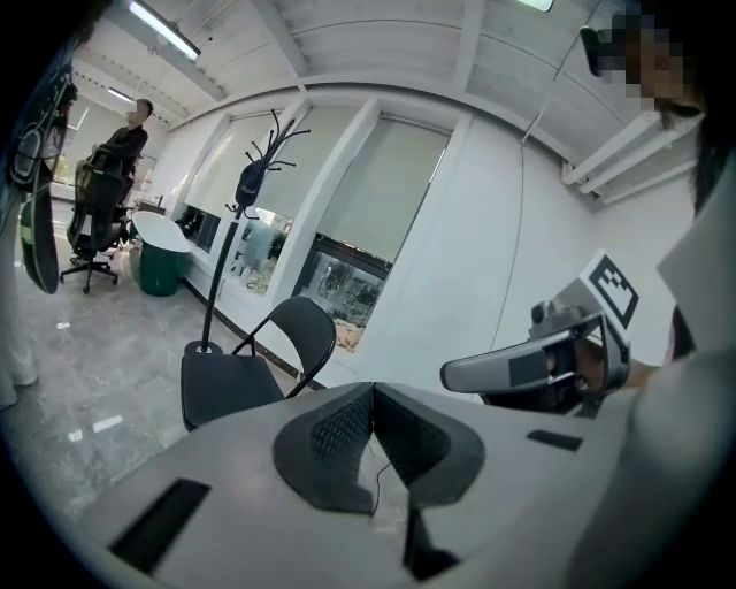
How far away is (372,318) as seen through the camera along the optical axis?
1185 millimetres

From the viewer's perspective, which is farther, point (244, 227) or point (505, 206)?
point (244, 227)

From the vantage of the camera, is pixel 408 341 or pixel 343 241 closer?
pixel 408 341

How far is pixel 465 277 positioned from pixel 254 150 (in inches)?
98.49

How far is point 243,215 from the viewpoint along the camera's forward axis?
60.36 inches

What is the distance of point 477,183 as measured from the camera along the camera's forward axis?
1.040 metres

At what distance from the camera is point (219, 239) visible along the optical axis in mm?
1471

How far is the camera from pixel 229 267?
5.348ft

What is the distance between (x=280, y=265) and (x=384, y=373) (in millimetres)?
1154

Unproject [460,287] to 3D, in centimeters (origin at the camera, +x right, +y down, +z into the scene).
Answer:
(60.0, -5.6, 108.1)

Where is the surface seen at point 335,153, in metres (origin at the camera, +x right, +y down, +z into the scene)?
(-0.293, -1.178, 1.188)

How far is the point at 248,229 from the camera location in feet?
5.625

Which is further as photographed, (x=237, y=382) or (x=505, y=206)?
(x=505, y=206)

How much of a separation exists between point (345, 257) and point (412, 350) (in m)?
0.945

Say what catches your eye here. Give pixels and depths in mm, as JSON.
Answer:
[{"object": "chair", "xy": [247, 369], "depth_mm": 660}]

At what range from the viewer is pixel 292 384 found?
4.015 ft

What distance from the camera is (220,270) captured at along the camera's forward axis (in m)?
0.911

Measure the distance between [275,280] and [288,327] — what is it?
75.7cm
